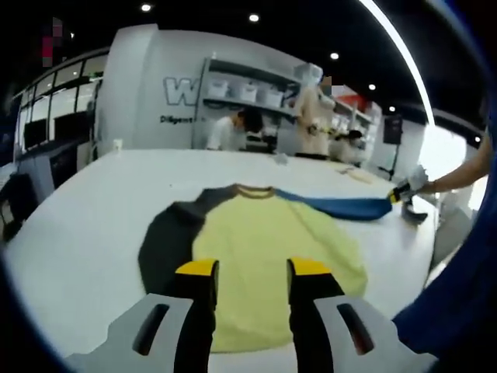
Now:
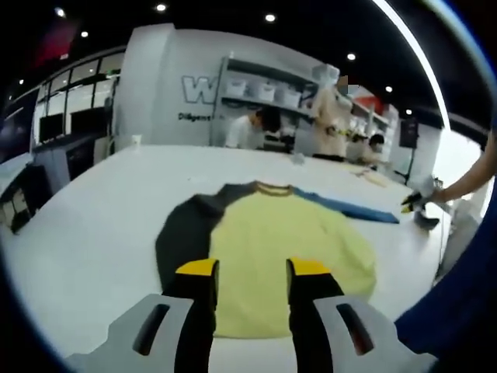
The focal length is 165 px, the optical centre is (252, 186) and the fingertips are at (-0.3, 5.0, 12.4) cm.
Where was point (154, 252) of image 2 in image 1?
[137, 263]
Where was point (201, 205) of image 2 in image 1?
[181, 212]
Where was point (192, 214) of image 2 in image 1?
[172, 223]
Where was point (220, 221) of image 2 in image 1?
[202, 228]
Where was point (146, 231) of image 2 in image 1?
[129, 241]
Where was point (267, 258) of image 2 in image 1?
[253, 264]
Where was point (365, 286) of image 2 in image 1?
[356, 286]
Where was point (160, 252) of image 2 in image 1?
[143, 264]
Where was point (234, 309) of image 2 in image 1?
[223, 320]
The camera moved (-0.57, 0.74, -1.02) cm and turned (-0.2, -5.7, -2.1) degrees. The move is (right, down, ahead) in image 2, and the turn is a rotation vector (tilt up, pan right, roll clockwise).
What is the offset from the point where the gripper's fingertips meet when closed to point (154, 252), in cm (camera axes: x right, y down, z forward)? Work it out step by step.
Same point in image 1: (137, 263)
Lens distortion: too large to triangulate
Depth by eye ≈ 22.0 cm
Right of the camera ≈ -16.1 cm
Down from the camera ≈ 10.7 cm
Offset = (right, down, depth) - fingertips = (-16.1, 10.7, 22.0) - (-0.3, 5.0, 12.4) = (-15.8, 5.7, 9.6) cm
Between the fingers? no
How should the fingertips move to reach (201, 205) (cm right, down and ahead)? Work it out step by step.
Same point in image 1: (181, 212)
Lens distortion: small
Without the rotation = (181, 212) rotated by (0.2, 5.7, 2.1) degrees = (199, 208)
Shift in y = 208 - 205 = 3 px, too small to triangulate
Depth by eye ≈ 33.7 cm
Right of the camera ≈ -10.8 cm
Down from the camera ≈ 4.0 cm
Offset = (right, down, depth) - fingertips = (-10.8, 4.0, 33.7) - (-0.3, 5.0, 12.4) = (-10.5, -1.0, 21.3) cm
Between the fingers? no
